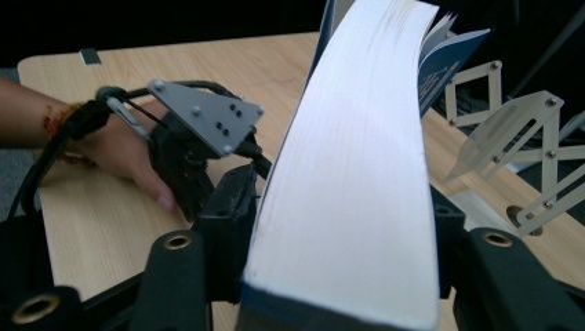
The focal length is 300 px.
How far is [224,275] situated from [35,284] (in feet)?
1.040

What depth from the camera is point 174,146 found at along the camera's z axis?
0.245 m

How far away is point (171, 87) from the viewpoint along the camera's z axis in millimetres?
197

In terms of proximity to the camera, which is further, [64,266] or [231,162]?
[231,162]

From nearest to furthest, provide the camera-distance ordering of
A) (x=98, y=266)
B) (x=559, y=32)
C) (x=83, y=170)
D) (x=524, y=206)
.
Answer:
(x=98, y=266), (x=83, y=170), (x=524, y=206), (x=559, y=32)

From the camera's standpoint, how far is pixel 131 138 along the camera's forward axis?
268 millimetres

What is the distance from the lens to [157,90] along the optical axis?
0.621ft

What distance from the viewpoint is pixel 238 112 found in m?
0.237

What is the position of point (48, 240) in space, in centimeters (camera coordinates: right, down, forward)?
(-21.8, 6.8, 26.7)

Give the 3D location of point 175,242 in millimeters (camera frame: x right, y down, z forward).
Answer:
(-26, 17, 68)

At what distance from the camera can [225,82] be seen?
488 mm

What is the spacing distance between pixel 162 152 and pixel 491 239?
0.230m

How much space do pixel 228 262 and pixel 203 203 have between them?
198mm

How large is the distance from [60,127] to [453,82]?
1.533 ft

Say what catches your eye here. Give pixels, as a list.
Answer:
- pages (359, 171)

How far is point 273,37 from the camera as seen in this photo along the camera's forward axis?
63.0 cm

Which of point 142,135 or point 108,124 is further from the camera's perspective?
point 108,124

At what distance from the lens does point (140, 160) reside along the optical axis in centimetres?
26.3
